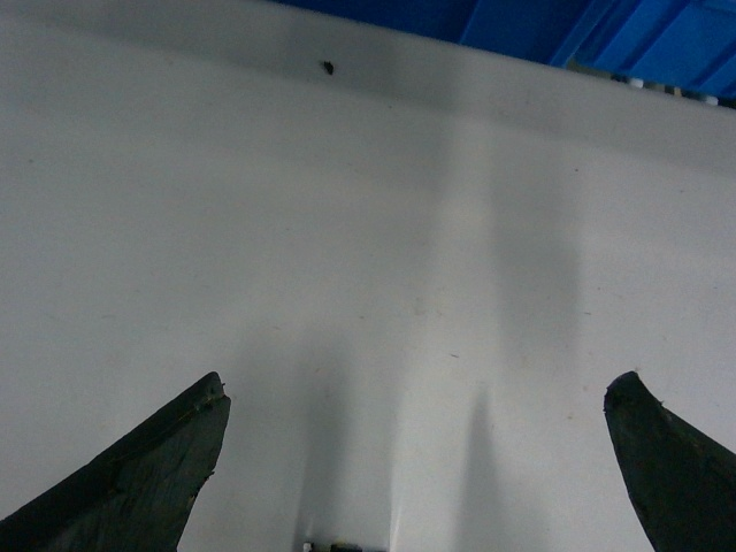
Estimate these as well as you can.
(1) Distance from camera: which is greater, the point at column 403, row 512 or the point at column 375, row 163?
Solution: The point at column 375, row 163, I'd say.
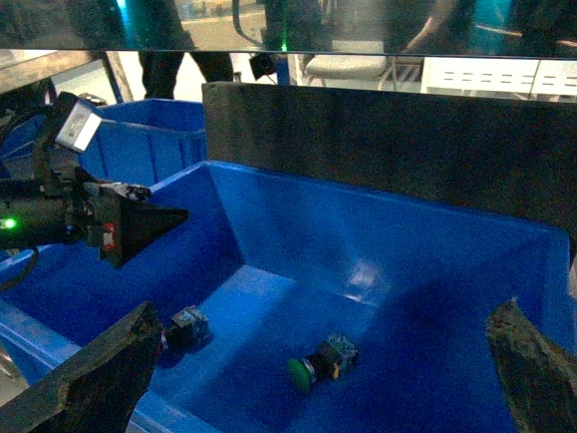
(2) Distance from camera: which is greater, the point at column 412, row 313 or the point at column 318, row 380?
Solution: The point at column 412, row 313, I'd say.
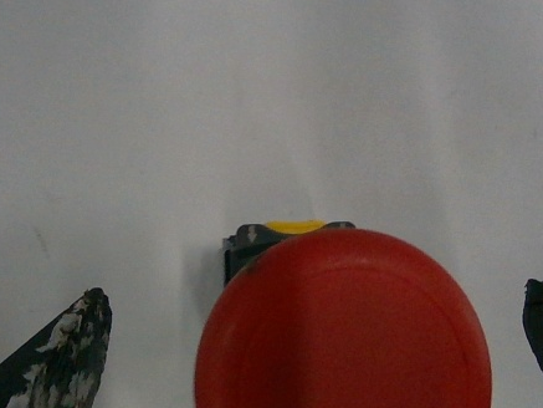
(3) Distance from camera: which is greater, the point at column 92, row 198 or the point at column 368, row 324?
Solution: The point at column 92, row 198, I'd say.
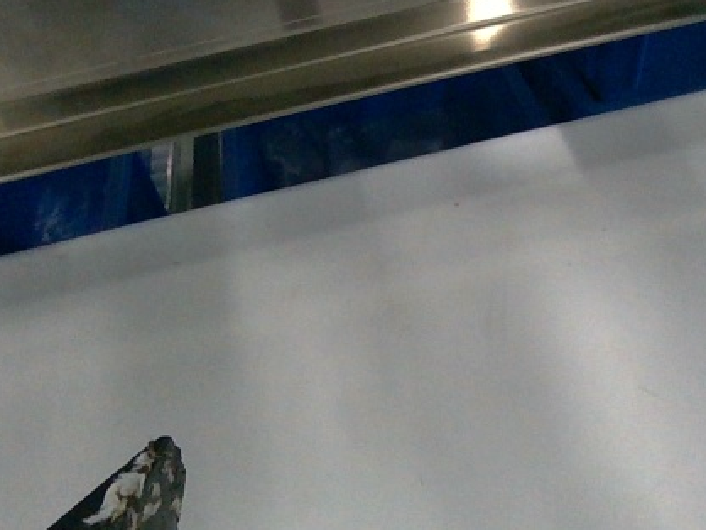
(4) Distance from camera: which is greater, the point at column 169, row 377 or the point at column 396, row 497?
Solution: The point at column 169, row 377, I'd say.
